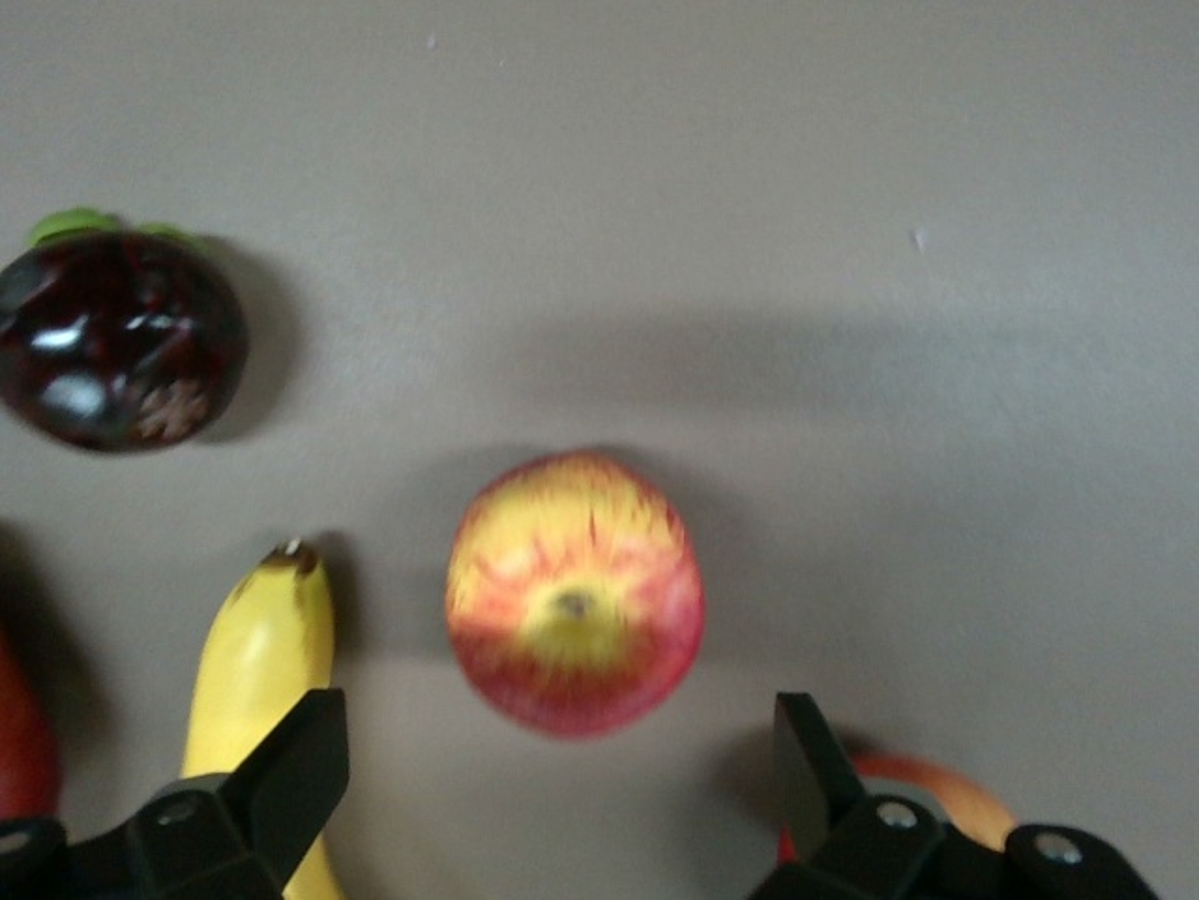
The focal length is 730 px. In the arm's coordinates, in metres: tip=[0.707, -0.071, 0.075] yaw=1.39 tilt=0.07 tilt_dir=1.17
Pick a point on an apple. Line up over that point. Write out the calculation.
Apple: pixel (576, 615)
Going straight down, the gripper lands at: (559, 701)
Error right in the image: about 0.004 m
Error up in the image: about 0.021 m
Image right, in the arm's axes = (cos(yaw), sin(yaw)) = (cos(1.39), sin(1.39)) = (0.180, 0.984)
Image up, in the arm's axes = (-sin(yaw), cos(yaw)) = (-0.984, 0.180)
Move = error right * image right + error up * image up = 0.004 * (0.180, 0.984) + 0.021 * (-0.984, 0.180) = (-0.020, 0.008) m
Target = tip + move = (0.707, -0.071) + (-0.020, 0.008) = (0.687, -0.063) m
Length of the move = sqrt((-0.020)^2 + 0.008^2) = 0.022 m
Already lined up (within 0.02 m)? 0.022 >= 0.02, so no
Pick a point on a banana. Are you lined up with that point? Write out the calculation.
Banana: pixel (259, 662)
Going straight down, the gripper lands at: (559, 701)
Error right in the image: about -0.085 m
Error up in the image: about 0.001 m
Image right, in the arm's axes = (cos(yaw), sin(yaw)) = (cos(1.39), sin(1.39)) = (0.180, 0.984)
Image up, in the arm's axes = (-sin(yaw), cos(yaw)) = (-0.984, 0.180)
Move = error right * image right + error up * image up = -0.085 * (0.180, 0.984) + 0.001 * (-0.984, 0.180) = (-0.016, -0.083) m
Target = tip + move = (0.707, -0.071) + (-0.016, -0.083) = (0.691, -0.154) m
Length of the move = sqrt((-0.016)^2 + (-0.083)^2) = 0.085 m
Lined up (within 0.02 m)? 0.085 >= 0.02, so no
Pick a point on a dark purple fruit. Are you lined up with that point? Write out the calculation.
Dark purple fruit: pixel (115, 340)
Going straight down, the gripper lands at: (559, 701)
Error right in the image: about -0.107 m
Error up in the image: about 0.090 m
Image right, in the arm's axes = (cos(yaw), sin(yaw)) = (cos(1.39), sin(1.39)) = (0.180, 0.984)
Image up, in the arm's axes = (-sin(yaw), cos(yaw)) = (-0.984, 0.180)
Move = error right * image right + error up * image up = -0.107 * (0.180, 0.984) + 0.090 * (-0.984, 0.180) = (-0.108, -0.089) m
Target = tip + move = (0.707, -0.071) + (-0.108, -0.089) = (0.599, -0.160) m
Length of the move = sqrt((-0.108)^2 + (-0.089)^2) = 0.140 m
Lined up (within 0.02 m)? 0.140 >= 0.02, so no
